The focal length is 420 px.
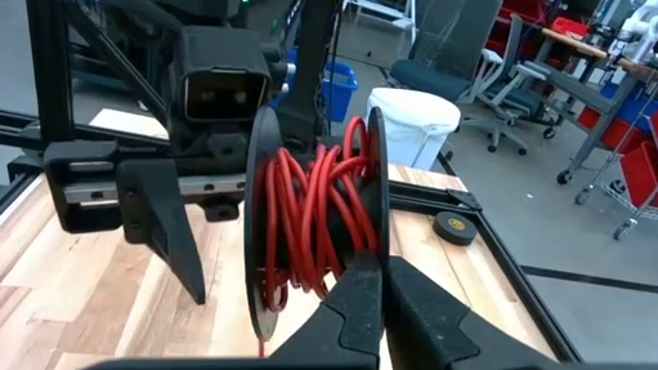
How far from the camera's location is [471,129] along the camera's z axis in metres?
3.869

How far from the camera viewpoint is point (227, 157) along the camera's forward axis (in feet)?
0.840

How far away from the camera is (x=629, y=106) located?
2.977 metres

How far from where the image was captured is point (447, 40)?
2.962 metres

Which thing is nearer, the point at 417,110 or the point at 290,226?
the point at 290,226

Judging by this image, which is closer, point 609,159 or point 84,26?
point 84,26

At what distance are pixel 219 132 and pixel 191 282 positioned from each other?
3.84 inches

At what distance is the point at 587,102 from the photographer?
128.92 inches

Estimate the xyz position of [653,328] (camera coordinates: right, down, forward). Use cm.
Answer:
(159.0, 70.0, 194.7)

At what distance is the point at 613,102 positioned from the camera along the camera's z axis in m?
3.042

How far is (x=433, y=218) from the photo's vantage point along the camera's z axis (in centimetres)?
77.2

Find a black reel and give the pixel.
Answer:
[317,224]

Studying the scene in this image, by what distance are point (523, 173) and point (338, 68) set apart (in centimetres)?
184.3

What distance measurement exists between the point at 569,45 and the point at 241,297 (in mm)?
4000

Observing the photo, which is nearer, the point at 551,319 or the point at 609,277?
the point at 551,319

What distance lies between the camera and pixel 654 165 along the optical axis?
8.692ft

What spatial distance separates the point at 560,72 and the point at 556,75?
110 millimetres

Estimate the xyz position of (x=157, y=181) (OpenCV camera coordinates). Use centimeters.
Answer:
(-8.9, -0.2, 22.1)
